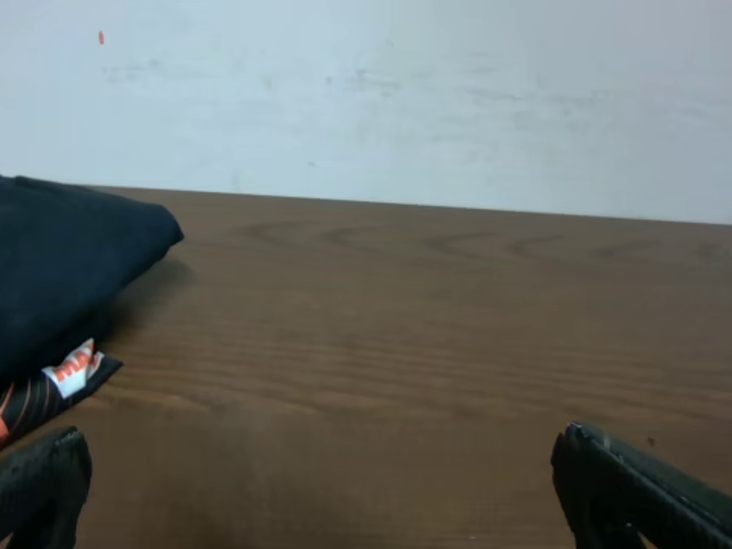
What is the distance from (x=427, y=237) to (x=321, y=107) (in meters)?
0.187

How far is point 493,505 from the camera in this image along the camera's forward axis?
11.01 inches

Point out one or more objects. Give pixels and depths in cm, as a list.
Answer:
- white wall [443, 92]: 55.9 cm

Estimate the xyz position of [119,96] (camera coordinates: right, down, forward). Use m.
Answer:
(-0.273, -0.197, 0.526)

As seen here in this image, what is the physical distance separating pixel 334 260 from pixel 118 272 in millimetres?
221

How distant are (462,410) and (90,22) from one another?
0.519 m

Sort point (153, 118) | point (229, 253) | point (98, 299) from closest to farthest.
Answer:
point (98, 299), point (229, 253), point (153, 118)

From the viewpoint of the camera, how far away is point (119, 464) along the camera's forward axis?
0.266 m

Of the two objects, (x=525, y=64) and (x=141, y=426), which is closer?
(x=141, y=426)

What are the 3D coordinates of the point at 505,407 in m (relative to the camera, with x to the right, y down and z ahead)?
(0.095, 0.091, 0.346)

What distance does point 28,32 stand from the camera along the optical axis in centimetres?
48.6

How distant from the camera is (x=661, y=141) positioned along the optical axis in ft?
2.032

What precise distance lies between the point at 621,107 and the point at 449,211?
22.4cm

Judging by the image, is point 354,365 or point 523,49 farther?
point 523,49

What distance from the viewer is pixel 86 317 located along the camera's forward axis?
305 mm

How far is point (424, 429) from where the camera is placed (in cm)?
32.0

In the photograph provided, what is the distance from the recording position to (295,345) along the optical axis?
373 mm

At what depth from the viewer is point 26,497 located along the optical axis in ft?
0.232
